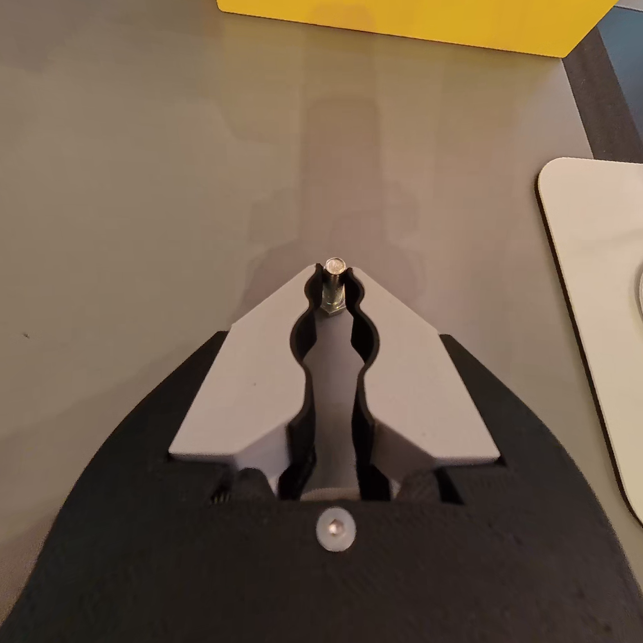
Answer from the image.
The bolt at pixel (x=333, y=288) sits 0.146 m from the camera.
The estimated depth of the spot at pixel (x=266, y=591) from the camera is 0.046 m.
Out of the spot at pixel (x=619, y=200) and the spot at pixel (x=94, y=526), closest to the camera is the spot at pixel (x=94, y=526).
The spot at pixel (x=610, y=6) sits 0.203 m from the camera.
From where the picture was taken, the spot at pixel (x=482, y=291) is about 0.182 m away.
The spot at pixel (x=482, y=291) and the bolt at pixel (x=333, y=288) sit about 0.093 m from each other.
